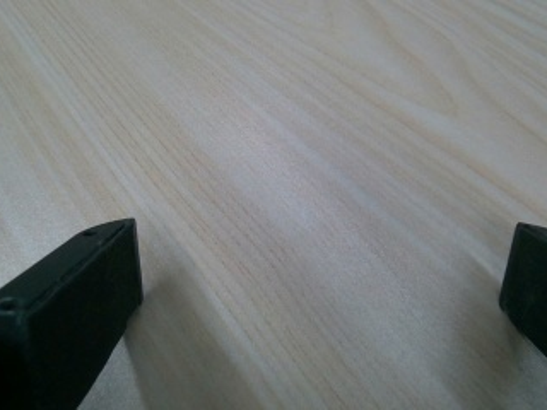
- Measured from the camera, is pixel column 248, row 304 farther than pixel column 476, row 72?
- nope
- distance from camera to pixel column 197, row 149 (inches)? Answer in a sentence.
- The depth at pixel column 197, row 149 is 4.7 inches.
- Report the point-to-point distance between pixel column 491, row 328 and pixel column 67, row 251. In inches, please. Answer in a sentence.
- Pixel column 491, row 328 and pixel column 67, row 251 sit about 3.9 inches from each other.
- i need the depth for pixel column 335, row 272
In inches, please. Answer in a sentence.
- As far as I can tell, pixel column 335, row 272 is 4.0 inches from the camera.
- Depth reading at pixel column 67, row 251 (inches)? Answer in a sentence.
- Pixel column 67, row 251 is at a depth of 2.7 inches.
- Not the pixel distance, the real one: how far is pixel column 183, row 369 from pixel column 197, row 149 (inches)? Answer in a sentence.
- distance from pixel column 183, row 369 to pixel column 197, row 149 is roughly 2.6 inches
